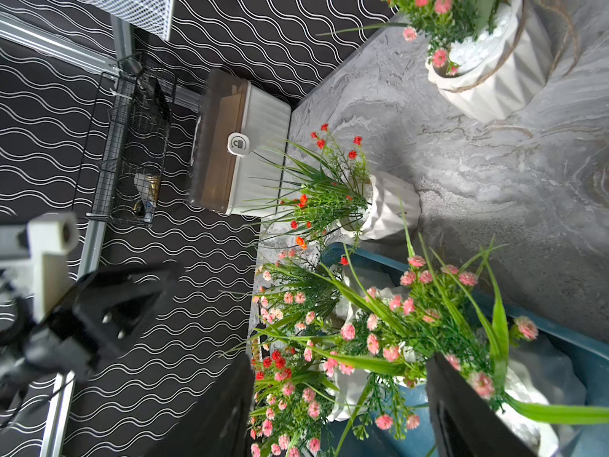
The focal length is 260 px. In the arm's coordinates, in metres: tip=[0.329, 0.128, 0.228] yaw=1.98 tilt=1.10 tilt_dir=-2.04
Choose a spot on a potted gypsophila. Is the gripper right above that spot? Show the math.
Potted gypsophila: pixel (335, 195)
Where the gripper would land: (456, 349)
Offset right in the image: about -0.115 m
Offset up in the image: about 0.124 m
Image right, in the arm's axes = (cos(yaw), sin(yaw)) = (cos(1.98), sin(1.98)) = (-0.398, 0.917)
Image up, in the arm's axes = (-sin(yaw), cos(yaw)) = (-0.917, -0.398)
Move = offset right * image right + offset up * image up = -0.115 * (-0.398, 0.917) + 0.124 * (-0.917, -0.398) = (-0.068, -0.155) m
New position = tip + move = (0.329, 0.128) + (-0.068, -0.155) = (0.261, -0.027) m
Length of the move = sqrt((-0.068)^2 + (-0.155)^2) = 0.169 m
Lined up (within 0.02 m)? 0.169 >= 0.02, so no
